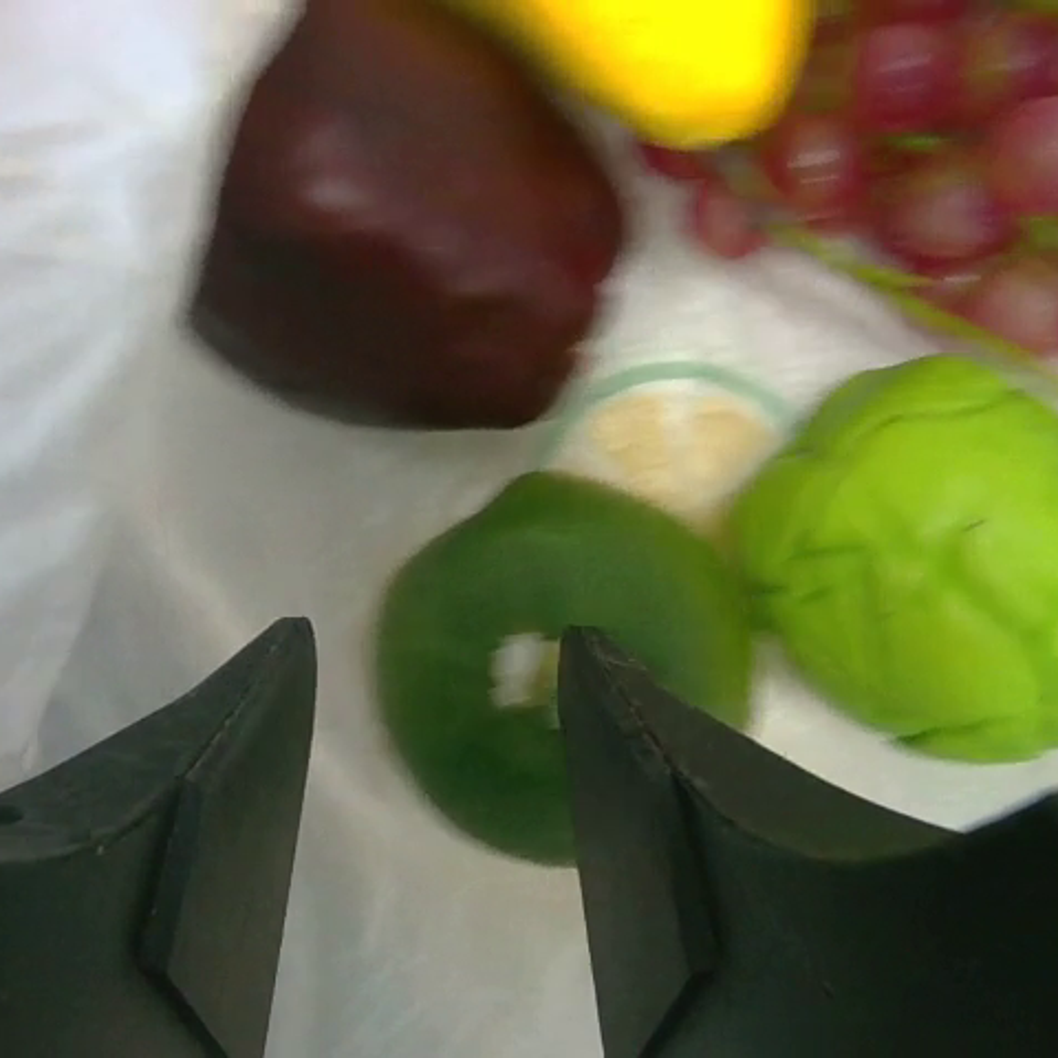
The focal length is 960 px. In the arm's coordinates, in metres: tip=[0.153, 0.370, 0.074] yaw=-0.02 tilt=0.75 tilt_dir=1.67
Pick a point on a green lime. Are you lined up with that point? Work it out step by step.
Green lime: at (541, 660)
Where the gripper would land if lowered vertically: (449, 615)
Error right in the image ≈ 0.016 m
Error up in the image ≈ -0.006 m
Image right, in the arm's axes = (cos(yaw), sin(yaw)) = (cos(-0.02), sin(-0.02)) = (1.000, -0.020)
Image up, in the arm's axes = (-sin(yaw), cos(yaw)) = (0.020, 1.000)
Move = error right * image right + error up * image up = 0.016 * (1.000, -0.020) + (-0.006) * (0.020, 1.000) = (0.016, -0.006) m
New position = tip + move = (0.153, 0.370) + (0.016, -0.006) = (0.169, 0.364) m
Distance to move = sqrt(0.016^2 + (-0.006)^2) = 0.017 m
Lined up (within 0.02 m)? 0.017 < 0.02, so yes
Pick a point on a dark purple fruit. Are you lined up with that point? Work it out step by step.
Dark purple fruit: at (408, 210)
Where the gripper would land if lowered vertically: (449, 615)
Error right in the image ≈ -0.004 m
Error up in the image ≈ 0.067 m
Image right, in the arm's axes = (cos(yaw), sin(yaw)) = (cos(-0.02), sin(-0.02)) = (1.000, -0.020)
Image up, in the arm's axes = (-sin(yaw), cos(yaw)) = (0.020, 1.000)
Move = error right * image right + error up * image up = -0.004 * (1.000, -0.020) + 0.067 * (0.020, 1.000) = (-0.003, 0.067) m
New position = tip + move = (0.153, 0.370) + (-0.003, 0.067) = (0.150, 0.437) m
Distance to move = sqrt((-0.003)^2 + 0.067^2) = 0.067 m
Lined up (within 0.02 m)? 0.067 >= 0.02, so no
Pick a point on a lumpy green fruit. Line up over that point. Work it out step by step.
Lumpy green fruit: at (959, 552)
Where the gripper would land if lowered vertically: (449, 615)
Error right in the image ≈ 0.081 m
Error up in the image ≈ 0.015 m
Image right, in the arm's axes = (cos(yaw), sin(yaw)) = (cos(-0.02), sin(-0.02)) = (1.000, -0.020)
Image up, in the arm's axes = (-sin(yaw), cos(yaw)) = (0.020, 1.000)
Move = error right * image right + error up * image up = 0.081 * (1.000, -0.020) + 0.015 * (0.020, 1.000) = (0.081, 0.013) m
New position = tip + move = (0.153, 0.370) + (0.081, 0.013) = (0.234, 0.383) m
Distance to move = sqrt(0.081^2 + 0.013^2) = 0.082 m
Lined up before moving (within 0.02 m)? 0.082 >= 0.02, so no
